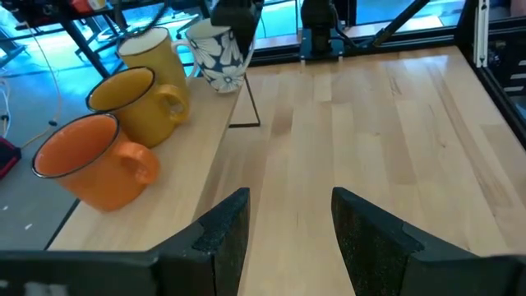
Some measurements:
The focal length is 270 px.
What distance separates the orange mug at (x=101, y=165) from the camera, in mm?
The orange mug at (x=101, y=165) sits about 318 mm away.

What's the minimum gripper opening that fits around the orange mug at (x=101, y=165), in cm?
I'd estimate 9.2 cm.

